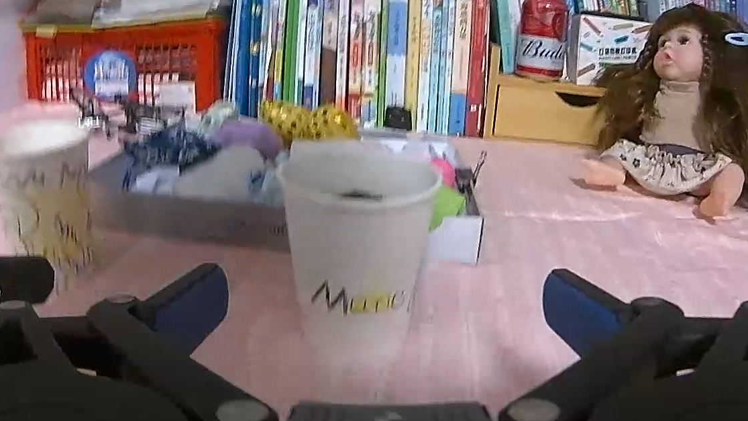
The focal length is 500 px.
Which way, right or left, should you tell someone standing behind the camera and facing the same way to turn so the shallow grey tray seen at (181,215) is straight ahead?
left
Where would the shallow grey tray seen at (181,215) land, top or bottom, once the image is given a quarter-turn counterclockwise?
bottom
